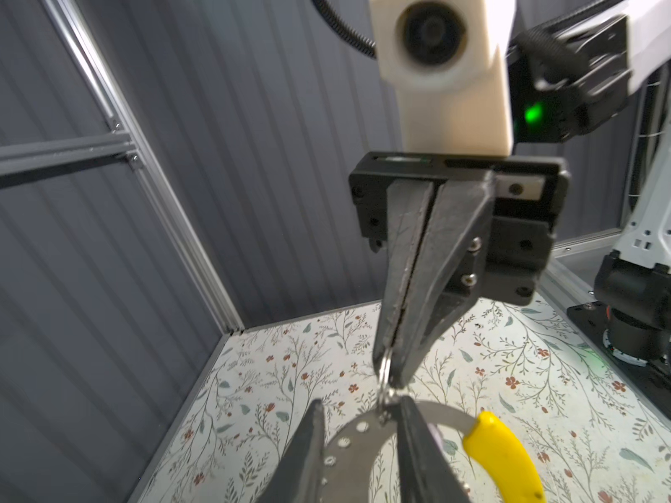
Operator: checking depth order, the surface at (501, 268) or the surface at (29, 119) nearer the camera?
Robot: the surface at (501, 268)
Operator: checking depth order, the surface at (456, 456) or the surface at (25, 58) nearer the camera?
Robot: the surface at (456, 456)
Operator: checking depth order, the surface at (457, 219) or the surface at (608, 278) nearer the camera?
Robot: the surface at (457, 219)
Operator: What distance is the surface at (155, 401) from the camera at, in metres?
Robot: 0.55 m
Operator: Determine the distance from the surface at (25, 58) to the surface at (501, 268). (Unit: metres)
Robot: 0.70 m
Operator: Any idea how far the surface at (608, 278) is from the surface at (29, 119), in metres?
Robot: 0.84 m
